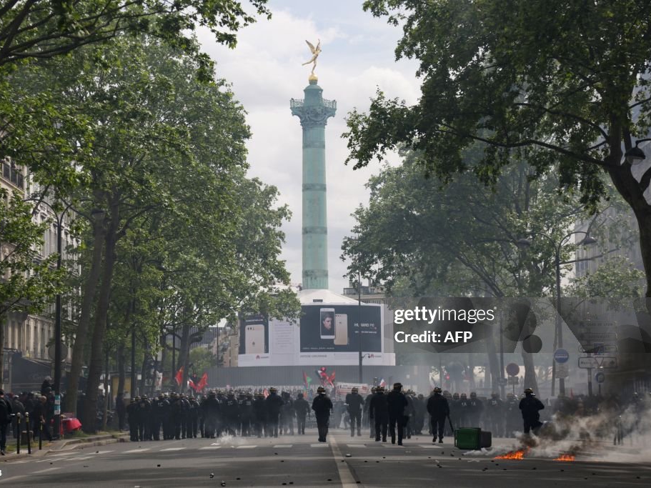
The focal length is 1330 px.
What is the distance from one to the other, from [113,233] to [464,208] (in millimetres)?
17714

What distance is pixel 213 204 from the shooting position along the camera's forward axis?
49.9 metres

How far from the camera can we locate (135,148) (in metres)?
39.3

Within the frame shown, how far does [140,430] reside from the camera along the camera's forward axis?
4609 cm

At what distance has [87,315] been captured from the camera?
48.6 metres

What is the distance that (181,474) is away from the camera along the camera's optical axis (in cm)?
2082

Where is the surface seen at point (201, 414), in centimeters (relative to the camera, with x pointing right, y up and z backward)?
(-445, -609, -4761)

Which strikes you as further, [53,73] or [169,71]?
[169,71]

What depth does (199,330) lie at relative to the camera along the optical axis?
77.4 m

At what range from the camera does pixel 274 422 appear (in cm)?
4495

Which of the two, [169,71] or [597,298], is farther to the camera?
[597,298]

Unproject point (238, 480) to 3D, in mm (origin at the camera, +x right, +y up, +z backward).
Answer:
(-1223, -3319, -18676)

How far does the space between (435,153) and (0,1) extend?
1134 cm

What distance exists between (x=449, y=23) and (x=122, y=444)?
17358mm

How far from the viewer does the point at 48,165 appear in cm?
3120

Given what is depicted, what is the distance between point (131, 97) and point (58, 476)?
20.1 metres

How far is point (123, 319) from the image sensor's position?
189 ft

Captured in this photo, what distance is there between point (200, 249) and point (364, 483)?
4770cm

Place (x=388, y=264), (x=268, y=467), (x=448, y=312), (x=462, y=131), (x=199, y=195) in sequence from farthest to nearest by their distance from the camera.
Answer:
(x=448, y=312), (x=388, y=264), (x=199, y=195), (x=462, y=131), (x=268, y=467)

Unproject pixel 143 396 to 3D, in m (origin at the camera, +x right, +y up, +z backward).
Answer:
(-6.44, -5.42, -47.16)

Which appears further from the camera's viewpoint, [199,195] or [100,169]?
[199,195]

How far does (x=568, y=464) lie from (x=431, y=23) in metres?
13.9

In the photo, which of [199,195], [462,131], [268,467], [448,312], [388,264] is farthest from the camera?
[448,312]
